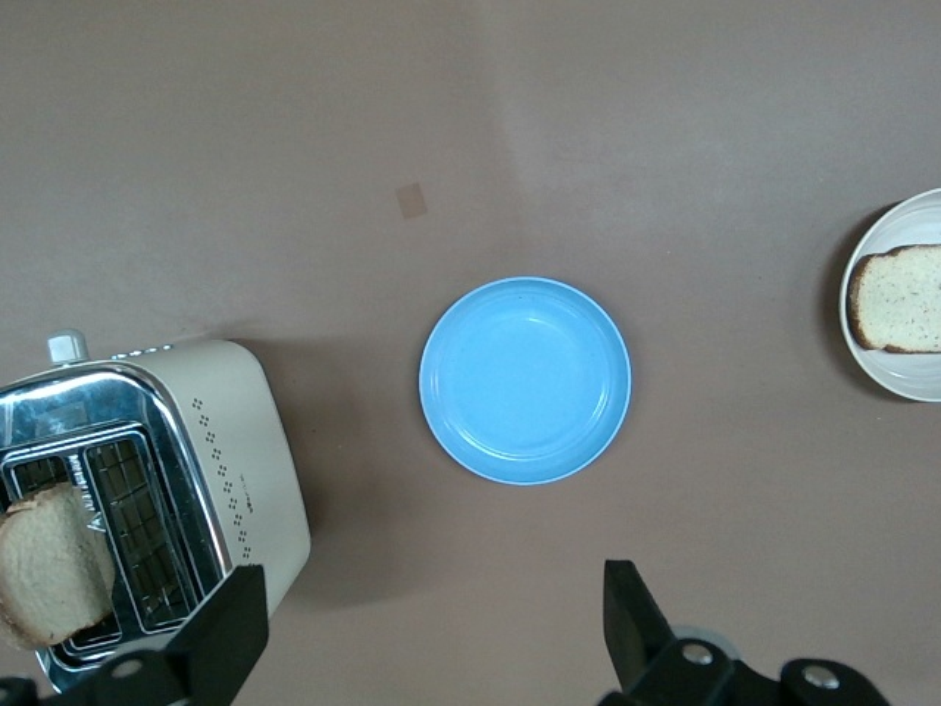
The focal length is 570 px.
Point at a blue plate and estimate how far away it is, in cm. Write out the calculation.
Pixel: (524, 375)
Edge pixels: (419, 380), (630, 380)
Apparent size = 630 - 419 = 211 px
Physical size ≈ 19.7 cm
Distance = focal length · physical size / apparent size = 570 · 19.7 / 211 = 53.2 cm
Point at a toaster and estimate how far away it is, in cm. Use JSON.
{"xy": [168, 434], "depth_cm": 38.2}
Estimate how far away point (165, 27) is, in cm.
51.7
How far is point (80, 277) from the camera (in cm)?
54.7
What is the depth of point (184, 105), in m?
0.526
